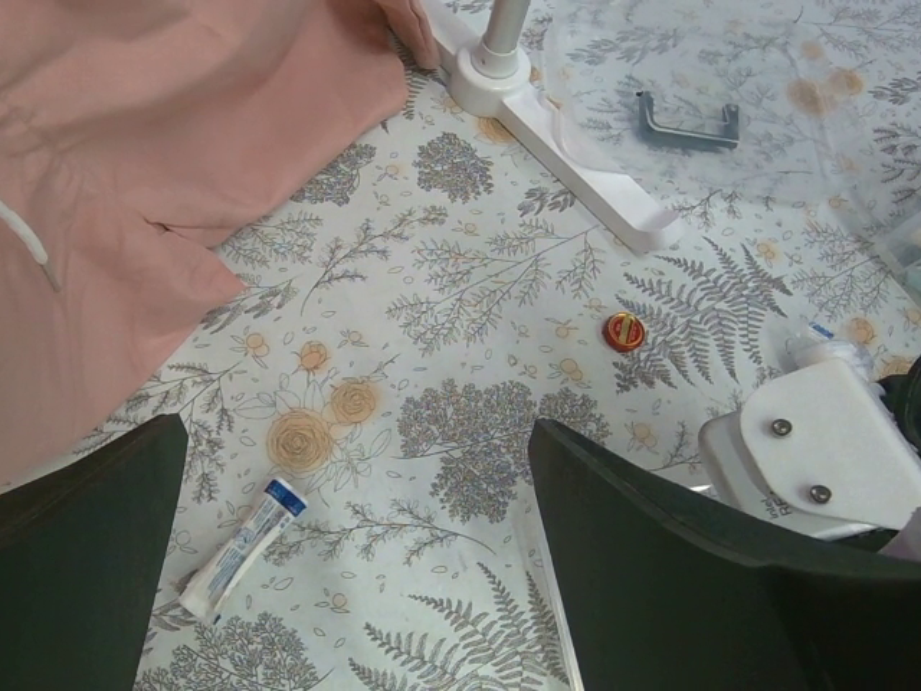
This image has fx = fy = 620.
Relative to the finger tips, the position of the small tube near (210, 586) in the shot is lower.
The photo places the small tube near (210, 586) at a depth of 32.8 cm.
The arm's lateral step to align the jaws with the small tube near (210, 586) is 8.2 cm left.
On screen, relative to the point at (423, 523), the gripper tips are higher.
